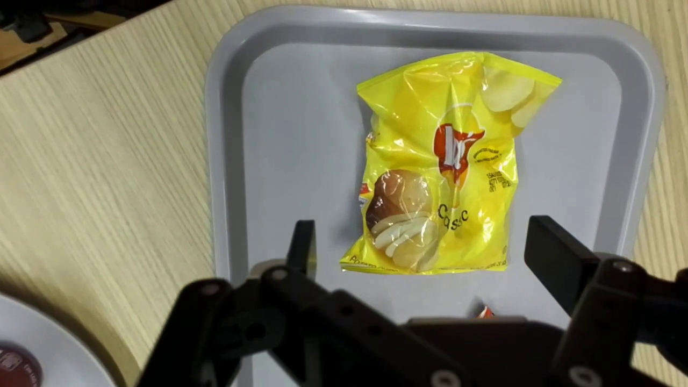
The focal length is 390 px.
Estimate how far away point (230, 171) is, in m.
0.262
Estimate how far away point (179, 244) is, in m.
0.287
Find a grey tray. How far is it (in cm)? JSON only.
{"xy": [287, 114], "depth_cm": 26.5}
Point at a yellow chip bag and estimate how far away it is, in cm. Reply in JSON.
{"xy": [454, 102], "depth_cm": 22.1}
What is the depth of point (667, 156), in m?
0.292
